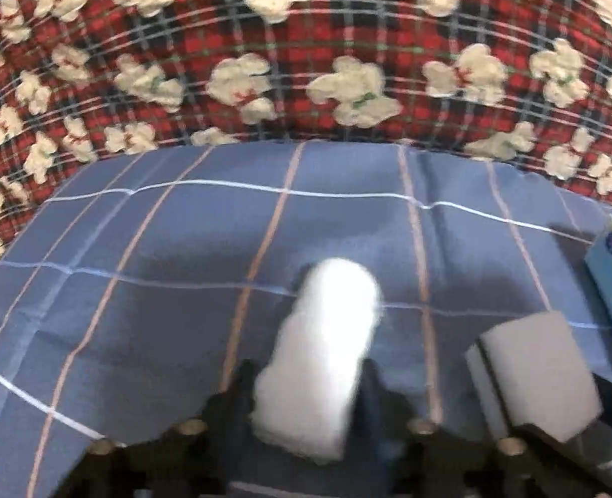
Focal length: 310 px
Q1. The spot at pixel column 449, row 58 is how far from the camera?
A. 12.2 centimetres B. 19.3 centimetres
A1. B

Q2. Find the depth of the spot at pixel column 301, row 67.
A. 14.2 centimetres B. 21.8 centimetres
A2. B

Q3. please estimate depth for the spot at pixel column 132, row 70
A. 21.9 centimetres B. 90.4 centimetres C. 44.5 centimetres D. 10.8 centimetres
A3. A

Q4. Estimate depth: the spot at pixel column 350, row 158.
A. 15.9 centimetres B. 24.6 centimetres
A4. B

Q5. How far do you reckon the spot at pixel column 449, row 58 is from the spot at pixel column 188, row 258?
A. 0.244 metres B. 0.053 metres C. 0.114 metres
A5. A

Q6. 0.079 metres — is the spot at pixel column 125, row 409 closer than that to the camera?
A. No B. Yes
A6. A

